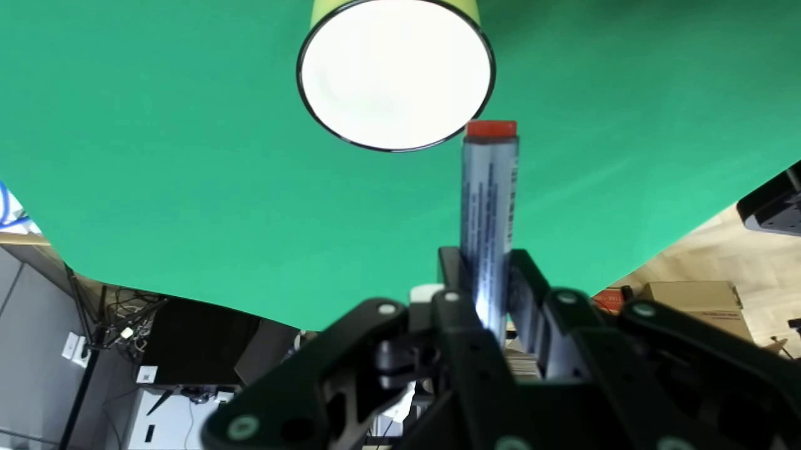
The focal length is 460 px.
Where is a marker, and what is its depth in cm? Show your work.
Position in the image: (489, 206)
Opposite edges: (460, 228), (512, 231)
Size in pixels = √((512 - 460)² + (231 - 228)²) = 52 px
Real size ≈ 1.7 cm
Distance from the camera = focal length × real size / size in pixels = 460 × 1.7 / 52 = 15.0 cm
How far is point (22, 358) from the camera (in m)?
1.931
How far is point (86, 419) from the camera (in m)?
2.185
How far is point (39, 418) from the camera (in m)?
2.018
